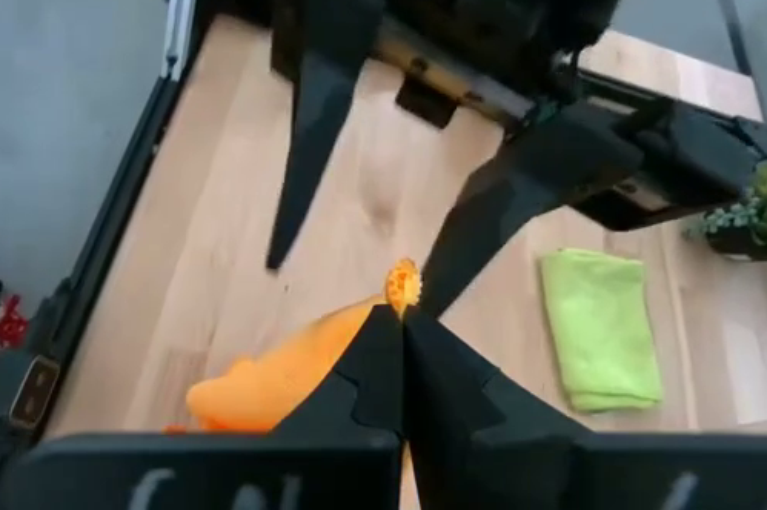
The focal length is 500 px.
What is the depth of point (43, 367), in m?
0.338
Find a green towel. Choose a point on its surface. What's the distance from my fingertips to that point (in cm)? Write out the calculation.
Where the fingertips would meet: pixel (406, 336), depth ≈ 10.9 cm
Green towel: pixel (592, 280), depth ≈ 50.1 cm
Ahead = object depth - fingertip depth = 50.1 - 10.9 = 39.2 cm
Right of the fingertips ≈ 22.6 cm
Down from the fingertips ≈ 1.0 cm
Distance = √(ahead² + right² + down²) = √(39.2² + 22.6² + 1.0²) = 45.3 cm
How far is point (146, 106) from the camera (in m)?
0.475
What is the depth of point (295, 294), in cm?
44.4
